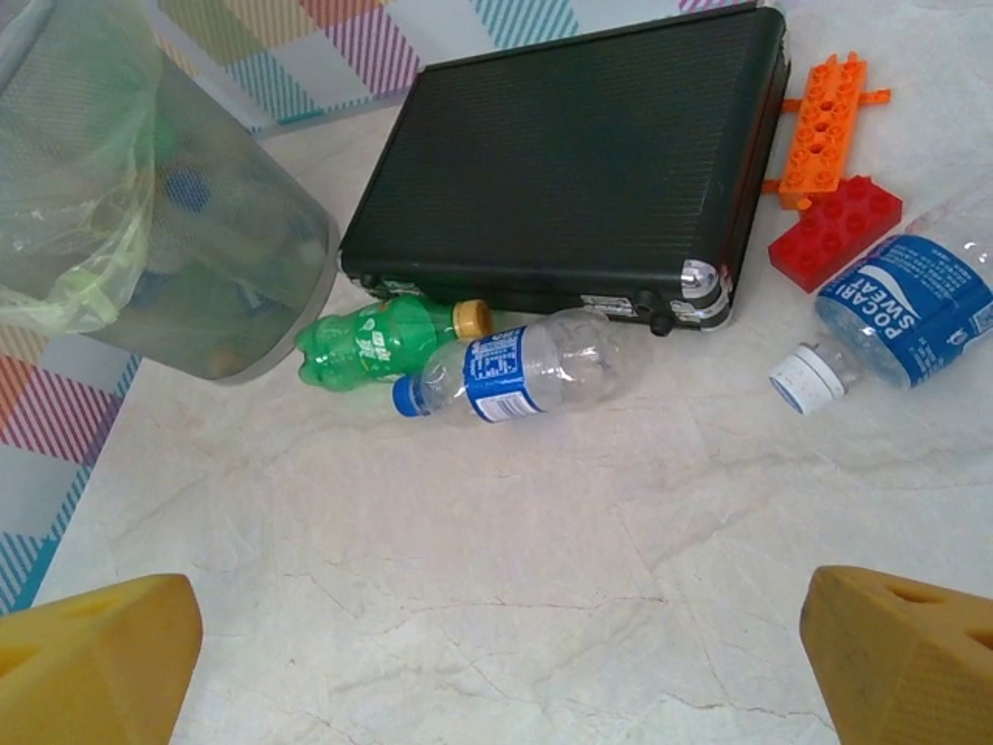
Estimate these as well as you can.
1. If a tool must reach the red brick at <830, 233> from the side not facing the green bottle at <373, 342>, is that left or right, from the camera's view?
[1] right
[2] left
[1]
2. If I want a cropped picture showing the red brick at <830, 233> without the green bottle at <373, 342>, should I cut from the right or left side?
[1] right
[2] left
[2]
